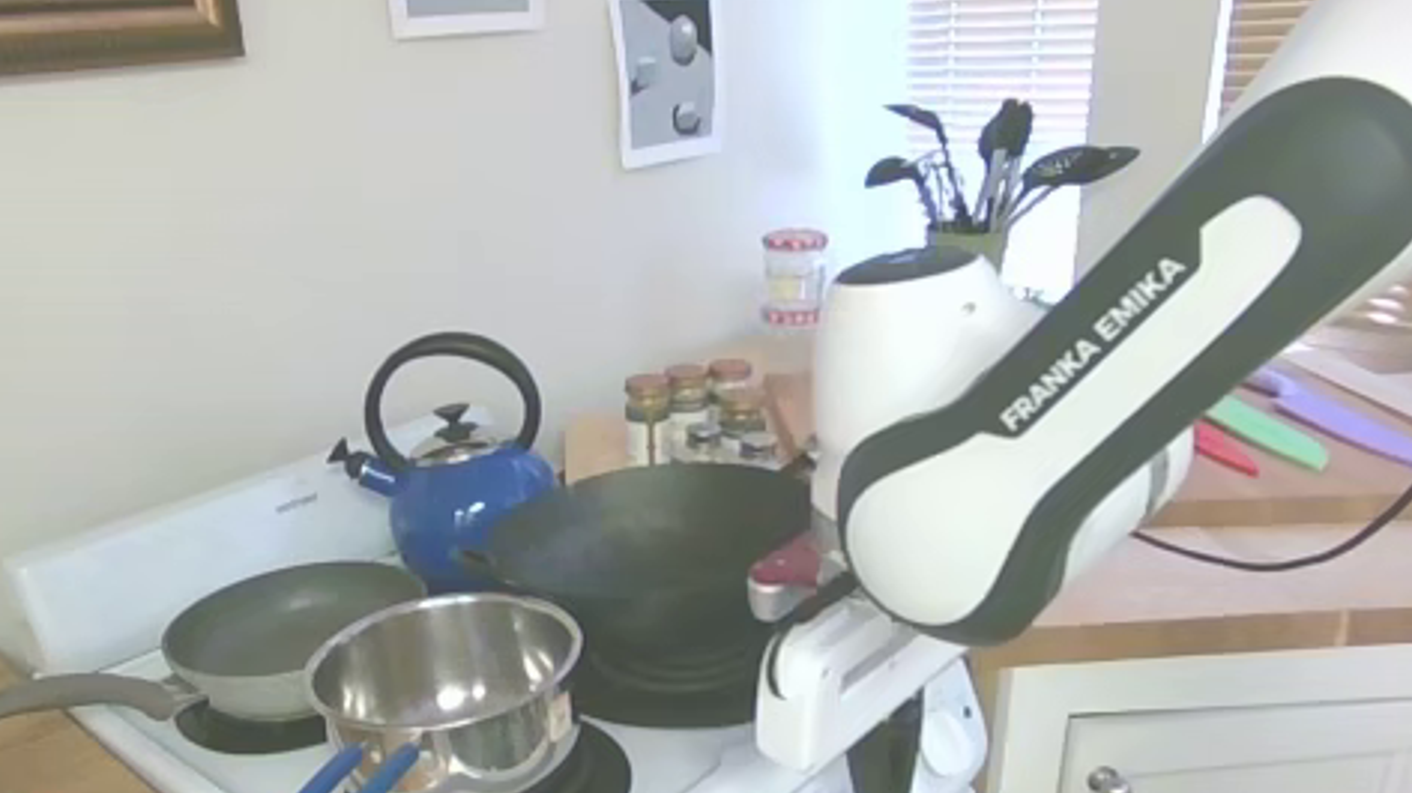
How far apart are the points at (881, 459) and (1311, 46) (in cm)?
19.6
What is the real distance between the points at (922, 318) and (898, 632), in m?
0.186
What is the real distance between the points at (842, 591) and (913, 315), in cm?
14.9
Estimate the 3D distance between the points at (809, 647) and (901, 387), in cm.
13.9
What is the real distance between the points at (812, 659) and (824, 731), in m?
0.047
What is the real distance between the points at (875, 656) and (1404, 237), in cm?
33.6
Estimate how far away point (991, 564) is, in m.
0.450
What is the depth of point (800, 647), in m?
0.599
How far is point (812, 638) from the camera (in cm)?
60.0
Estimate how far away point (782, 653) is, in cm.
59.3
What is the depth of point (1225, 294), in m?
0.373
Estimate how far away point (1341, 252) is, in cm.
35.0
